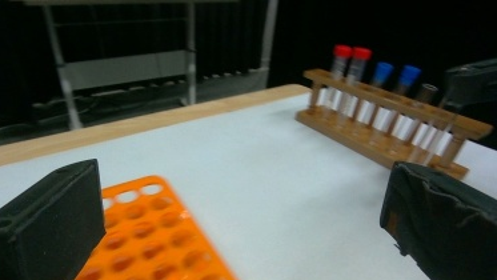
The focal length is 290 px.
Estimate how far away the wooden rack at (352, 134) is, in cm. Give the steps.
Real size ~ 21.4 cm
Opposite edges: (310, 103), (458, 152)
Size in pixels = sqrt((458 - 310)**2 + (152 - 103)**2) = 156 px
Distance from the camera = focal length * real size / size in pixels = 290 * 21.4 / 156 = 39.8 cm
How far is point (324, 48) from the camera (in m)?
1.294
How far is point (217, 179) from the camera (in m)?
0.359
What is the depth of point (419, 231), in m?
0.075
